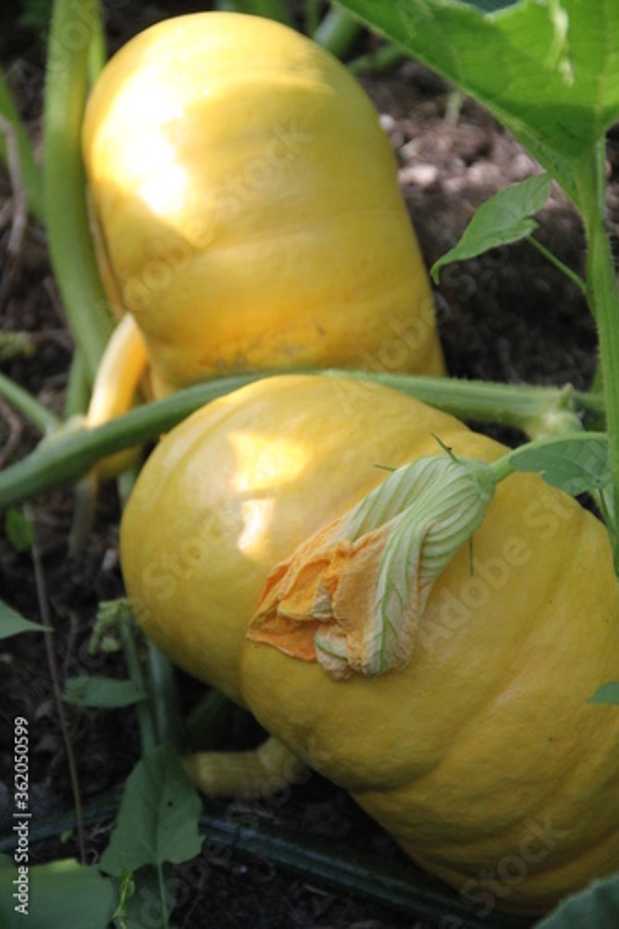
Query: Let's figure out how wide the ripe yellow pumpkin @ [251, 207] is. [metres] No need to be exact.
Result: 0.3 m.
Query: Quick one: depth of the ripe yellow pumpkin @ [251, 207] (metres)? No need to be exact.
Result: 1.4 m.
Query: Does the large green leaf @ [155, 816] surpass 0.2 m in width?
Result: No.
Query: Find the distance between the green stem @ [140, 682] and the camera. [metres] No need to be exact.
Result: 1.3 m.
